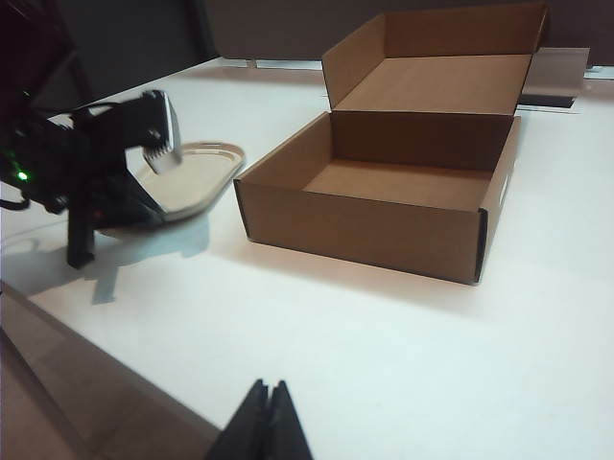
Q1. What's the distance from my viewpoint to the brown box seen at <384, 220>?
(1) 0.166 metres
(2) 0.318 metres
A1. 2

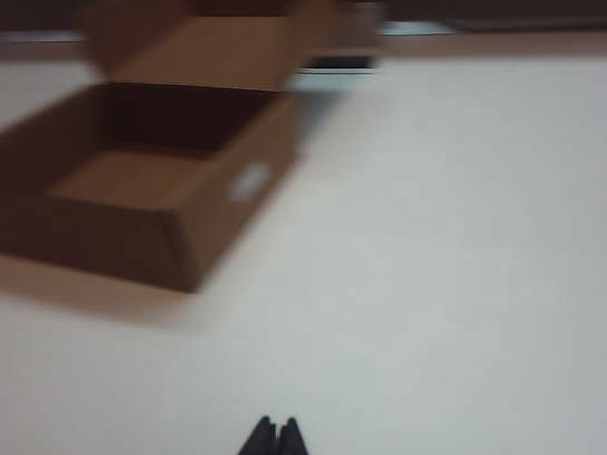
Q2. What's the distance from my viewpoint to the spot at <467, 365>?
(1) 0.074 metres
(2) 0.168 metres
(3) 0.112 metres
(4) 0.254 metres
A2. 4

